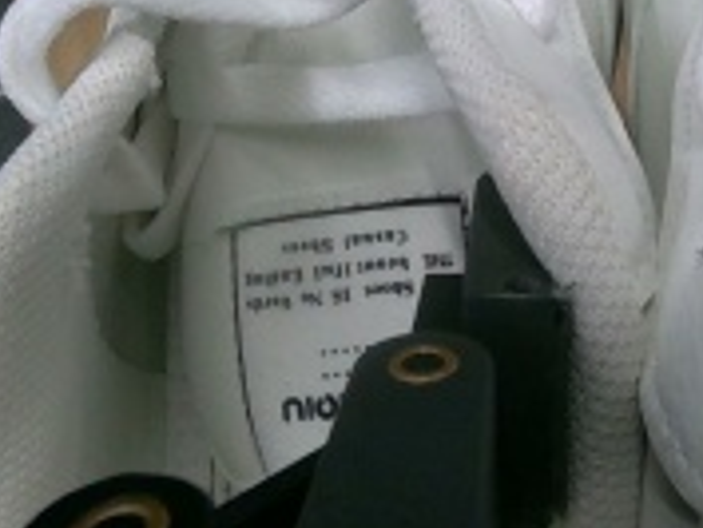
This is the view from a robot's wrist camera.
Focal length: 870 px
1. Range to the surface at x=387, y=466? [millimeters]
63 millimeters
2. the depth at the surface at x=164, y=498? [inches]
2.6 inches
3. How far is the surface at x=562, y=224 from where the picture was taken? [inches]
3.4 inches
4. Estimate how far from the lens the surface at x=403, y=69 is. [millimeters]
141 millimeters
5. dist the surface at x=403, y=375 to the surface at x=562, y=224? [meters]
0.025 meters
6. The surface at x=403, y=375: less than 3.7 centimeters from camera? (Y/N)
N
